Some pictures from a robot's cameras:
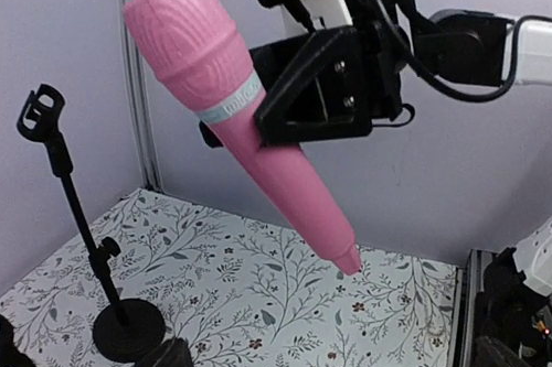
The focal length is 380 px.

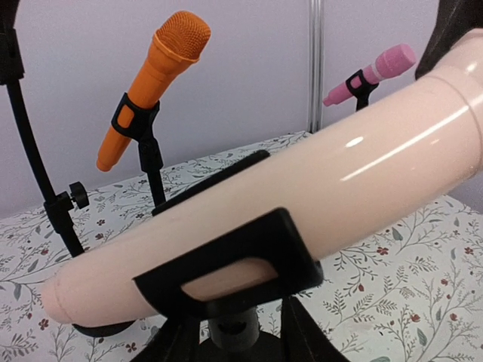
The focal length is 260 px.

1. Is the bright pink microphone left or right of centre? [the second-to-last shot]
left
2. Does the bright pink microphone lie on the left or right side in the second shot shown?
right
